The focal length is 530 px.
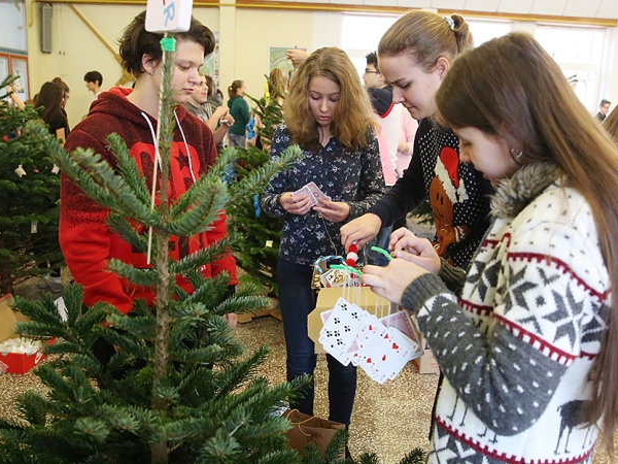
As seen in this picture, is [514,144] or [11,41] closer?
[514,144]

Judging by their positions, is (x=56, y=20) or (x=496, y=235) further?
(x=56, y=20)

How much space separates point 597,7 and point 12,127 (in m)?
10.5

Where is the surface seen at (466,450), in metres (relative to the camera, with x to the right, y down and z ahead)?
(0.30, 0.41, 1.00)

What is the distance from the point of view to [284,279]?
2170mm

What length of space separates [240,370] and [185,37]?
1073mm

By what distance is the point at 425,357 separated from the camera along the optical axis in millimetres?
3263

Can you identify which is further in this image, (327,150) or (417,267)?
(327,150)

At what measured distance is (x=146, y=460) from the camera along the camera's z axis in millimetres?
986

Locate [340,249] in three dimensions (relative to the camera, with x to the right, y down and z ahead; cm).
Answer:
(13, 7, 219)

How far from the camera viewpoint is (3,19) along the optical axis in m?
9.53

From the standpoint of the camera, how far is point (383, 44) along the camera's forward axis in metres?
1.61

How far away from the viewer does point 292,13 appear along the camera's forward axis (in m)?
10.1

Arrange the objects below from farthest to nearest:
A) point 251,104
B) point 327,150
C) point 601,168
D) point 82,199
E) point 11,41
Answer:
point 11,41 → point 251,104 → point 327,150 → point 82,199 → point 601,168

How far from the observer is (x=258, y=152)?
3736 mm

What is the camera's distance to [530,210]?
88 centimetres

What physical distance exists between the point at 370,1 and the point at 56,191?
25.8 ft

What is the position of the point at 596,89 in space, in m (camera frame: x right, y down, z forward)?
(5.79, -2.87, 10.74)

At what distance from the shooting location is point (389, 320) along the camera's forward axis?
3.95 ft

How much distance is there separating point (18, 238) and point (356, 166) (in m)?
2.77

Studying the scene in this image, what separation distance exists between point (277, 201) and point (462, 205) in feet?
2.81

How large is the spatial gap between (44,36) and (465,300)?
1154cm

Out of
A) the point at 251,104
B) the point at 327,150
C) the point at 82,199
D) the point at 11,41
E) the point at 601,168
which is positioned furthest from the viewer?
the point at 11,41
